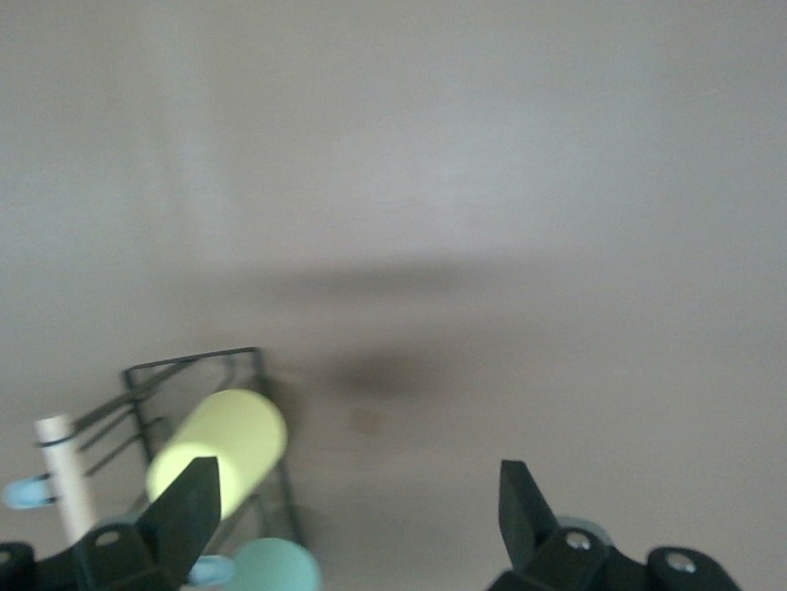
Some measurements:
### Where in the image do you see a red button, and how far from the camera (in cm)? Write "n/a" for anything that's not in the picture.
n/a

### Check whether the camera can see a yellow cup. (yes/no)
Yes

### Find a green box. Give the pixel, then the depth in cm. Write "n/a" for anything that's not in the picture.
n/a

